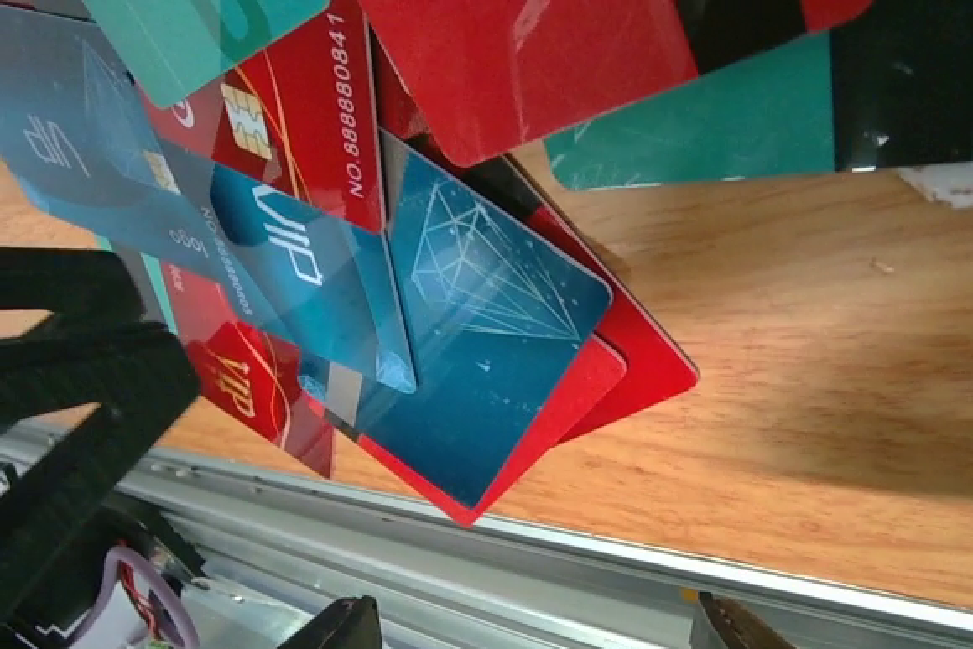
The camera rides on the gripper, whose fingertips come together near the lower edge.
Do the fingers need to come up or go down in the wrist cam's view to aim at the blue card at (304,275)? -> Up.
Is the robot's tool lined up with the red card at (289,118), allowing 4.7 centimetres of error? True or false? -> False.
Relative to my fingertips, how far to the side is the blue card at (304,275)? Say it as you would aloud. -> Five centimetres left.
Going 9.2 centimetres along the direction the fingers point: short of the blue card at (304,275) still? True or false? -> False.
